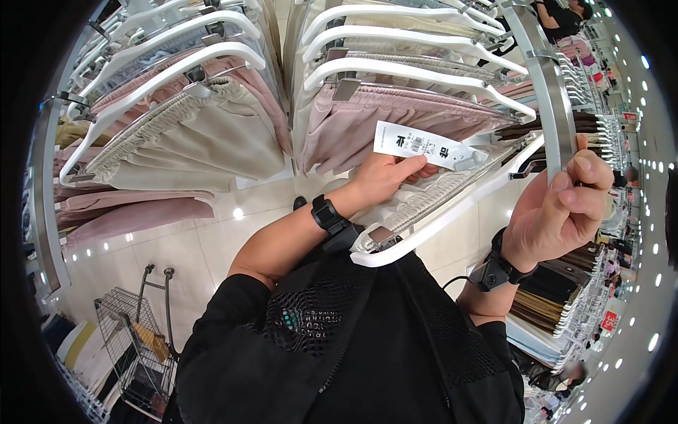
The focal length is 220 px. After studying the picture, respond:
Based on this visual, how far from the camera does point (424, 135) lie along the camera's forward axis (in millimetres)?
293

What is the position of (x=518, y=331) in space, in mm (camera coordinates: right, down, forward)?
(1341, 922, 1191)

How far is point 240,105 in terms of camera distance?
0.789 feet

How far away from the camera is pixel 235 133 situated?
1.101ft

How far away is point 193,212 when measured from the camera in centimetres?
78.3

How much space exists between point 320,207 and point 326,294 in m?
0.137

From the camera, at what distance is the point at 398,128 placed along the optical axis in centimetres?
28.8

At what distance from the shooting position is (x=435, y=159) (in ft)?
1.013

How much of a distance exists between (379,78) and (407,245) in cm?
25.3

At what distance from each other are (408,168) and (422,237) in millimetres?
136

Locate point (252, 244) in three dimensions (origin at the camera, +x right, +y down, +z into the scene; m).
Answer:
(-0.171, 0.046, 0.339)

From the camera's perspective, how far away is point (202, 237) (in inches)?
52.25

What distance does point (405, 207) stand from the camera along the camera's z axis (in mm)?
278

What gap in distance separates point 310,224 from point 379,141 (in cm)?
16.0

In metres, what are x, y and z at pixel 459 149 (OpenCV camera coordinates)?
(0.162, -0.104, 0.291)

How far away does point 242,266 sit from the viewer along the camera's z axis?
321 millimetres

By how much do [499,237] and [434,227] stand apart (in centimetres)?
12.2
